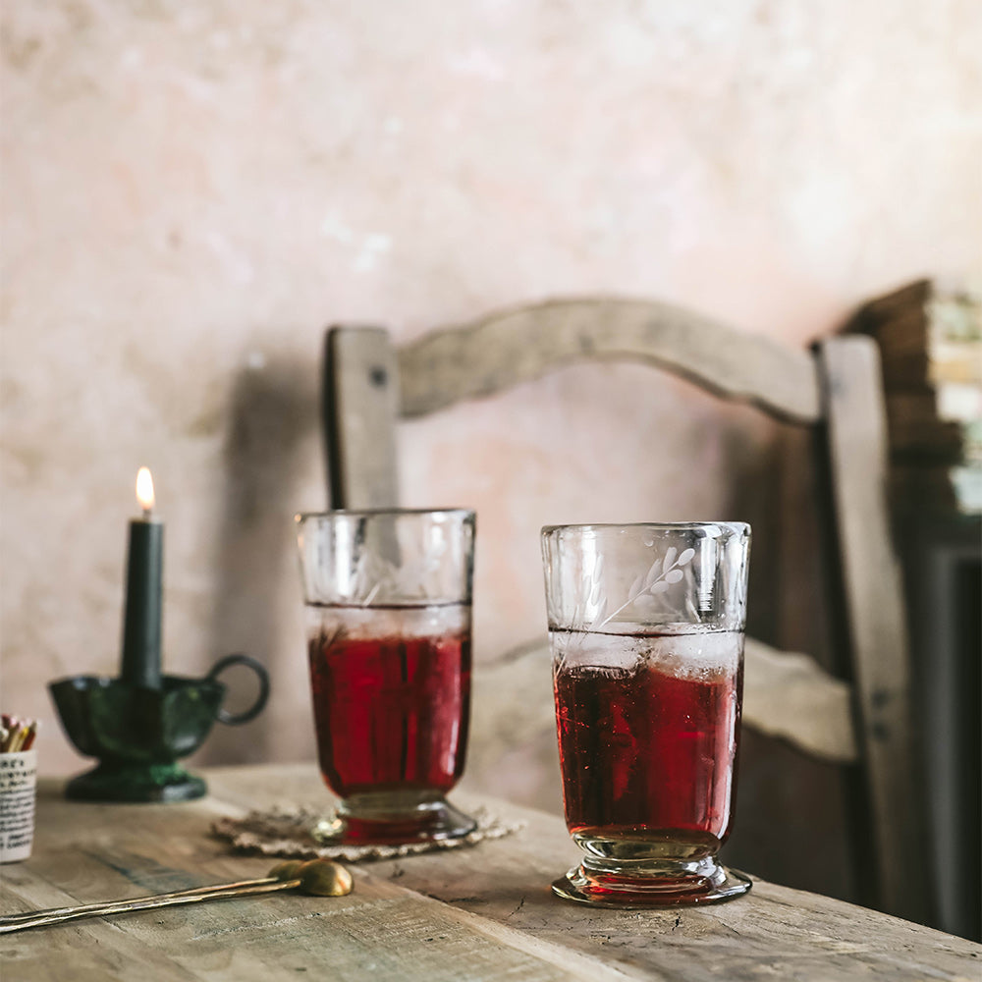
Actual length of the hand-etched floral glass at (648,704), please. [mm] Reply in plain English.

Based on the photo, the length of the hand-etched floral glass at (648,704) is estimated at 143mm.

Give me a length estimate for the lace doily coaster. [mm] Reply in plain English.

The longest measurement of the lace doily coaster is around 137mm.

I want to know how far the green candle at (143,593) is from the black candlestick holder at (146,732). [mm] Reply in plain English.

The Euclidean distance from the green candle at (143,593) to the black candlestick holder at (146,732) measures 73mm.

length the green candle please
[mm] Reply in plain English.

The overall length of the green candle works out to 111mm.

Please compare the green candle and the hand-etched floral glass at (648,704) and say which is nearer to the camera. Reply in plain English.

Between the green candle and the hand-etched floral glass at (648,704), the one more in the foreground is the hand-etched floral glass.

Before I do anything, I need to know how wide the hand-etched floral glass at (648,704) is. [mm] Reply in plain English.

The span of the hand-etched floral glass at (648,704) from edge to edge is 69mm.

